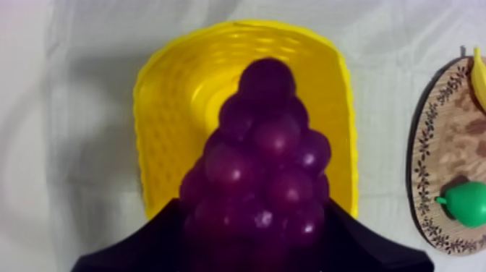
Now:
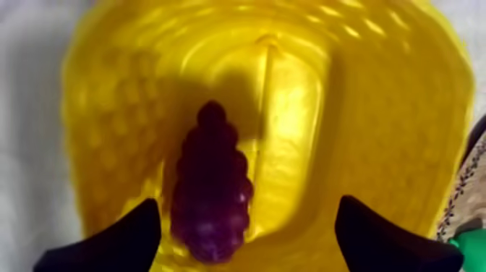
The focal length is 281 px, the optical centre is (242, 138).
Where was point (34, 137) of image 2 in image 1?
[100, 166]
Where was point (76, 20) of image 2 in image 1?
[125, 84]
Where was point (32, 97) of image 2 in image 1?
[98, 137]
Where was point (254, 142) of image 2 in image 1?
hidden
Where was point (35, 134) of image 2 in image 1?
[100, 163]
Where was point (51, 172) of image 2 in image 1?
[113, 190]
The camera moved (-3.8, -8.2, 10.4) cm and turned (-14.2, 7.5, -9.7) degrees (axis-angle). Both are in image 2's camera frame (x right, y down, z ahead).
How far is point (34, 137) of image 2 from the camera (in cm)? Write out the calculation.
Same point in image 1: (100, 166)
Lens distortion: too large to triangulate
Depth by eye ≈ 21.6 cm
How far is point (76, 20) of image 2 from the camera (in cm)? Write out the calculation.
Same point in image 1: (125, 84)
Lens distortion: too large to triangulate
Depth by eye ≈ 18.7 cm
